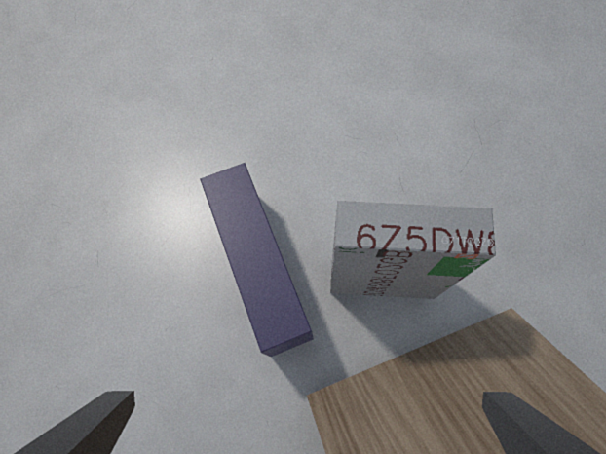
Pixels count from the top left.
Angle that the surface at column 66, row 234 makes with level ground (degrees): 0°
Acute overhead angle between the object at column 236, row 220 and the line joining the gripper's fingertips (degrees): 68°
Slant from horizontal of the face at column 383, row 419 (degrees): 41°
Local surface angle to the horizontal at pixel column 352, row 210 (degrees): 0°
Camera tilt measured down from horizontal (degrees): 70°
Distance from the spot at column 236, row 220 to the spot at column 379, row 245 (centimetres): 12 cm
